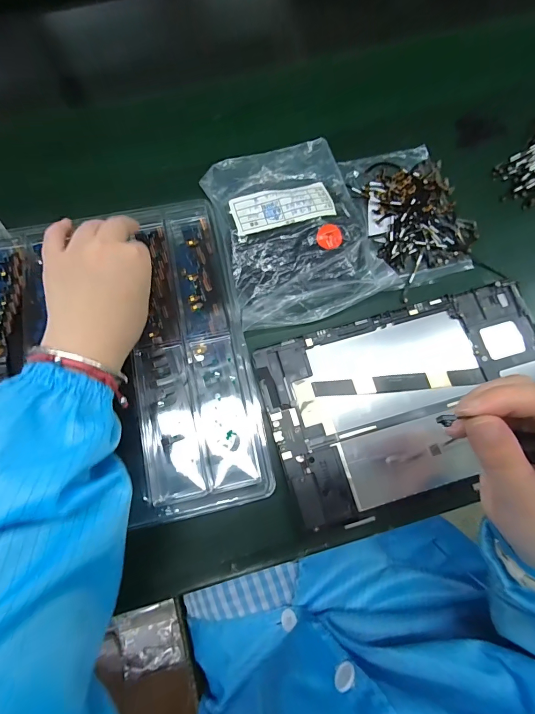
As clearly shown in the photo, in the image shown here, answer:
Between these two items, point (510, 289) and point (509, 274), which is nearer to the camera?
point (510, 289)

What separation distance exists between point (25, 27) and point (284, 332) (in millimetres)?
1085

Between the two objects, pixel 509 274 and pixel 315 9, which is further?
pixel 315 9

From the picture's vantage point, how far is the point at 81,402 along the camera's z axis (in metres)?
0.212

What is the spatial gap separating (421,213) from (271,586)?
418mm

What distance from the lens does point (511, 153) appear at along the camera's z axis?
1.233 feet

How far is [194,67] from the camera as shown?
0.964 metres

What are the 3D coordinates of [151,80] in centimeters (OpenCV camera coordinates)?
(-31.9, -76.1, 98.3)

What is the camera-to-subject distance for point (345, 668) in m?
0.274

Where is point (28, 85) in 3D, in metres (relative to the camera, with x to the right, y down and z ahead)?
(-0.590, -0.670, 0.881)

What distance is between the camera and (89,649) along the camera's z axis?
203mm

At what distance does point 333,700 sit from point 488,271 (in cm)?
37.6

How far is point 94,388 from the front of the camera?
22.3 cm

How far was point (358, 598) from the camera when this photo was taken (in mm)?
359

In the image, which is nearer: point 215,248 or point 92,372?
point 92,372

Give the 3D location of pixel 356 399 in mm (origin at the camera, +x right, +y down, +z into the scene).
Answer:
(72, 35, 289)

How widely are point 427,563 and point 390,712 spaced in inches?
6.68

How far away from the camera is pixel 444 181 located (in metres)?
0.369

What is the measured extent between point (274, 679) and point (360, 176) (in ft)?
1.504

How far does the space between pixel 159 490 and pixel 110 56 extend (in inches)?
44.87

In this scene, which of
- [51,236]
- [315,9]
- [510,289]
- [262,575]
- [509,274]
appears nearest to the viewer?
[51,236]

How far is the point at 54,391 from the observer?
0.209 meters

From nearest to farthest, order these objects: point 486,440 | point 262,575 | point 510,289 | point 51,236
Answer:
1. point 486,440
2. point 51,236
3. point 510,289
4. point 262,575
